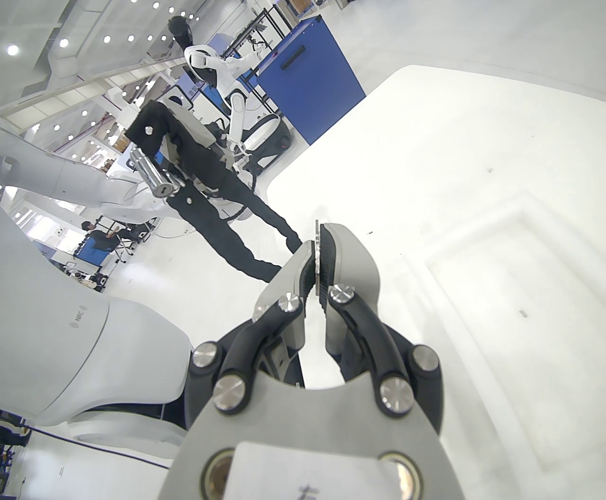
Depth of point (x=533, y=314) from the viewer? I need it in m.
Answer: The estimated depth of point (x=533, y=314) from the camera is 0.212 m.
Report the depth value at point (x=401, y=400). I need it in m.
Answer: Point (x=401, y=400) lies at roughly 0.067 m from the camera.
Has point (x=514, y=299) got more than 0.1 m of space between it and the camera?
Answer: yes
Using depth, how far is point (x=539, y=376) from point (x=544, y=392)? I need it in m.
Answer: The actual distance between point (x=539, y=376) and point (x=544, y=392) is close to 0.013 m.
